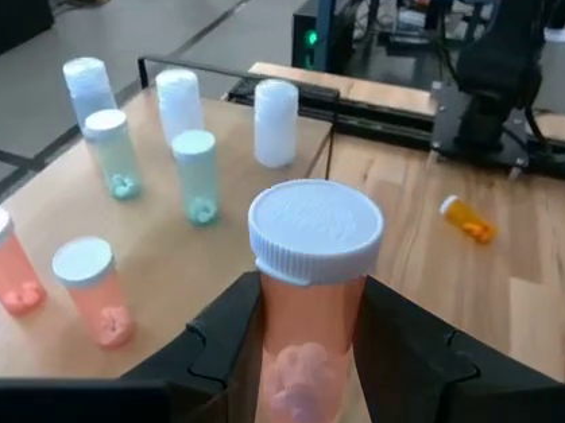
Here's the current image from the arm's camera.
Estimate the camera's range to the point at x=333, y=321. Measure in m. Round it. Use a full sentence. -> The distance between the lens and the point at x=333, y=321 is 0.1m.
depth from camera for the pink bottle near x=309, y=309
Measure in m. Round it. Use a full sentence. -> Along the camera's viewing axis, the pink bottle near x=309, y=309 is 0.1m out.
How far away does the point at x=232, y=18 sit from the point where this was shot (m)? Round it. Use a full sentence. -> The range from the camera to the point at x=232, y=18 is 3.4m.
Which of these is closer to the viewer: the point at x=558, y=337 or the point at x=421, y=14? Use a full sentence. -> Between the point at x=421, y=14 and the point at x=558, y=337, the nearer to the camera turns out to be the point at x=558, y=337.
the depth at the point at x=395, y=78 (m)? Round it. Use a full sentence. -> The camera sees the point at x=395, y=78 at a depth of 2.3m.
Is the point at x=483, y=372 less than 0.1m away from where the picture was taken? -> Yes.
distance camera the point at x=65, y=97
Measure in m. Round it. Tell me briefly. -> The depth of the point at x=65, y=97 is 2.5m.
